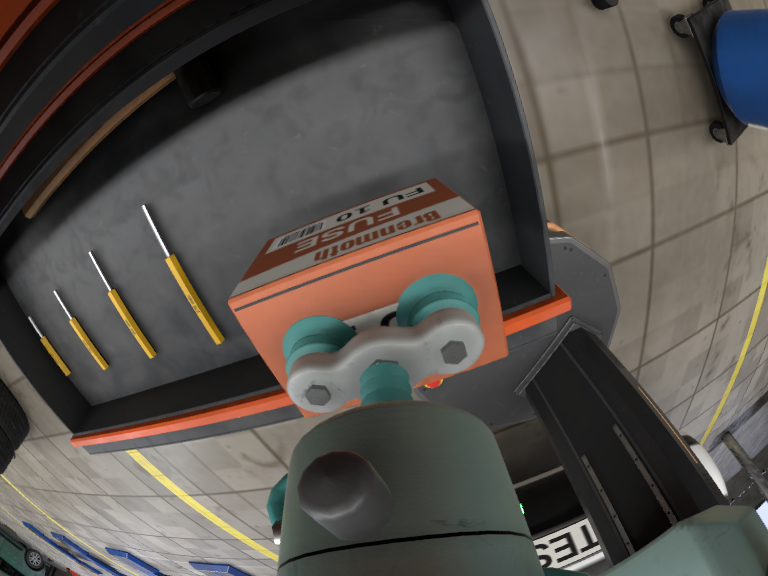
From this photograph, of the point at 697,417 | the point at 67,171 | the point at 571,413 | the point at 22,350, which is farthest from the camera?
the point at 697,417

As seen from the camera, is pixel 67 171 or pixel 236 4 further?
pixel 67 171

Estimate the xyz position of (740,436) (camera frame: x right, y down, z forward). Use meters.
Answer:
(4.212, 1.754, 2.179)

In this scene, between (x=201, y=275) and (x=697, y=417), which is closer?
(x=201, y=275)

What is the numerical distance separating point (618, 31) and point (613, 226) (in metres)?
0.61

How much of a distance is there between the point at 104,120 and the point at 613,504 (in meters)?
0.79

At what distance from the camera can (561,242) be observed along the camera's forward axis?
2.063ft

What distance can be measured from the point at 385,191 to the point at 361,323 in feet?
0.64

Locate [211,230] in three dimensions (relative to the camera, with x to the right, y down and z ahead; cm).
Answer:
(-16.7, -5.6, 30.0)

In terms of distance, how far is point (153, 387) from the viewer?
1.264 feet

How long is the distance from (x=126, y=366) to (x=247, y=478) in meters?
1.26

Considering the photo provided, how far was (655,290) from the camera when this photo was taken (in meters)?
1.02

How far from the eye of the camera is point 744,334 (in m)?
1.27

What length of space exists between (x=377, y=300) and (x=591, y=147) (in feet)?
3.15

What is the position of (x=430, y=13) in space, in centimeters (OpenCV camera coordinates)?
(4.0, -23.5, 22.6)

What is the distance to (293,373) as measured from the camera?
11.0 cm

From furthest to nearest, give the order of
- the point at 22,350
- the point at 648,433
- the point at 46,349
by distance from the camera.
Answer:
1. the point at 648,433
2. the point at 46,349
3. the point at 22,350

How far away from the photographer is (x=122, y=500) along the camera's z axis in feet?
4.94

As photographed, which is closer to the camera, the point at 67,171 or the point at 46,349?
the point at 67,171

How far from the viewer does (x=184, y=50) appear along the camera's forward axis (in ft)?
0.39

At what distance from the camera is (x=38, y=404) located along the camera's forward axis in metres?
1.09

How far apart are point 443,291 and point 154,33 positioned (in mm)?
186

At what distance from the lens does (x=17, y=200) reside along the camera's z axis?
13.3cm
